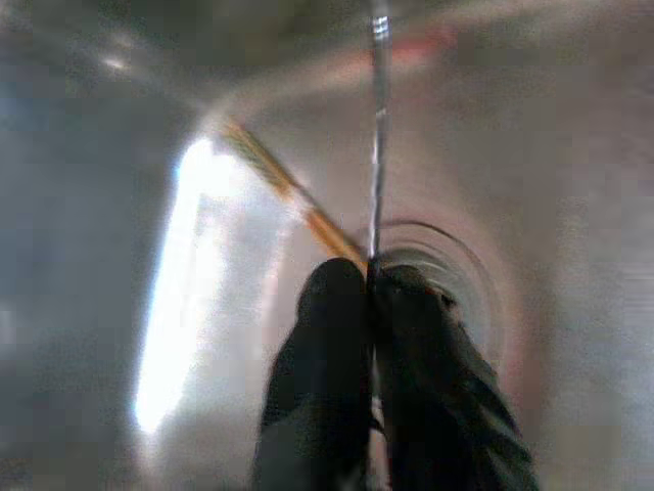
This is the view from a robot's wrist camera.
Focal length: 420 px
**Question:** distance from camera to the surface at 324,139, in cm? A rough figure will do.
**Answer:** I'd say 26 cm.

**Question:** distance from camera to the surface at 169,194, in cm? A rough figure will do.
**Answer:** I'd say 29 cm.

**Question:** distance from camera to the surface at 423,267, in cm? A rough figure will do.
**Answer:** I'd say 23 cm.

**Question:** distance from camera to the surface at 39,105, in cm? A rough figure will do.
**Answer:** I'd say 23 cm.

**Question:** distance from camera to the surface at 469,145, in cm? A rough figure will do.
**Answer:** I'd say 21 cm.

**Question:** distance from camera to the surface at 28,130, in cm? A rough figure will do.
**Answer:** I'd say 23 cm.

